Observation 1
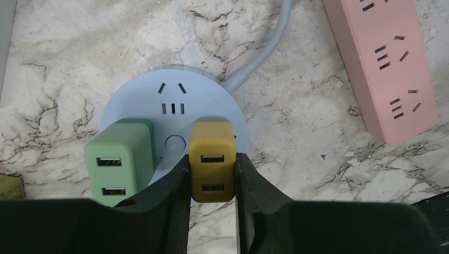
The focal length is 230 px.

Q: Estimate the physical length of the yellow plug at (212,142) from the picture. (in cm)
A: around 4.9cm
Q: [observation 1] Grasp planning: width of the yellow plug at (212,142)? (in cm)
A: That'd be about 2.5cm.
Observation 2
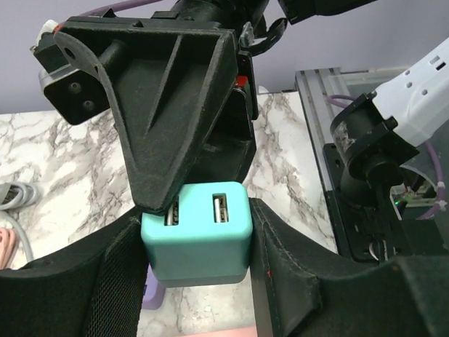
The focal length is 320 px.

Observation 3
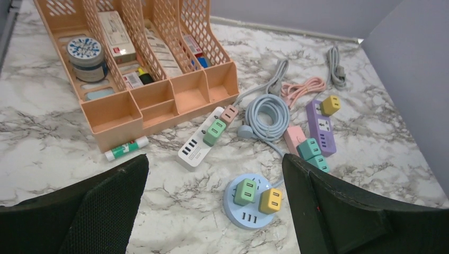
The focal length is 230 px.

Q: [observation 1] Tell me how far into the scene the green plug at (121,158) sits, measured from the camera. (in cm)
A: It's 11.7cm away.
